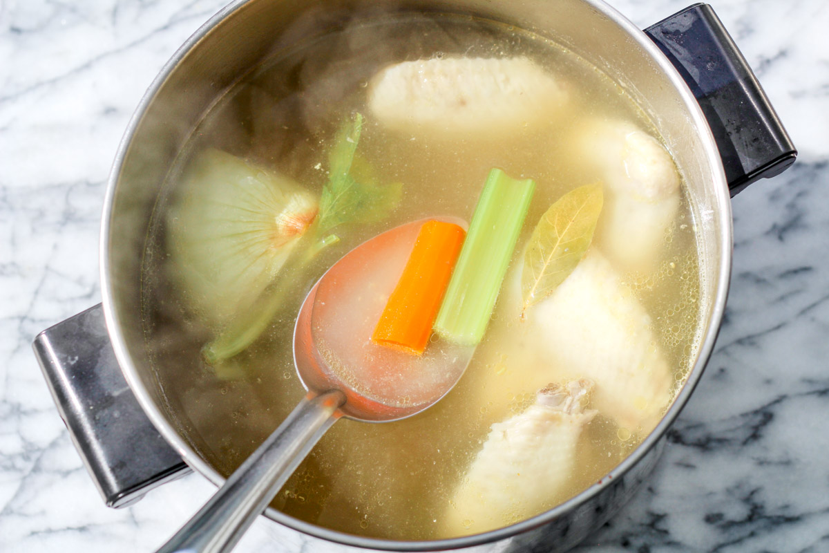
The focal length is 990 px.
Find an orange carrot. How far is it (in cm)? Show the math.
Position in the image: (419, 288)
Edges: (394, 348), (448, 224)
Span in pixels = √((448 − 394)² + (348 − 224)²) = 135 px
Physical span ≈ 5.6 cm
Distance from the camera = focal length × physical span / span in pixels = 990 × 5.6 / 135 = 41.1 cm
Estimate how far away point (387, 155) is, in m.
0.43
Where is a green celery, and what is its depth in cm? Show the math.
Position in the image: (483, 258)
Edges: (453, 341), (513, 178)
Span in pixels = √((513 − 453)² + (341 − 178)²) = 174 px
Physical span ≈ 7.2 cm
Distance from the camera = focal length × physical span / span in pixels = 990 × 7.2 / 174 = 41.0 cm
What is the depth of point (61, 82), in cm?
51.3
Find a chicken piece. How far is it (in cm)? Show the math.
Position in the image: (464, 95)
Edges: (368, 97), (565, 94)
Span in pixels = √((565 − 368)² + (97 − 94)²) = 197 px
Physical span ≈ 8.6 cm
Distance from the camera = focal length × physical span / span in pixels = 990 × 8.6 / 197 = 43.2 cm
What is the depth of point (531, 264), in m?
0.41
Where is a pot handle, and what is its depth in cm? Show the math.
Position in the image: (103, 411)
Edges: (59, 323), (145, 493)
Span in pixels = √((145 − 59)² + (493 − 323)²) = 191 px
Physical span ≈ 7.1 cm
Distance from the camera = focal length × physical span / span in pixels = 990 × 7.1 / 191 = 36.8 cm
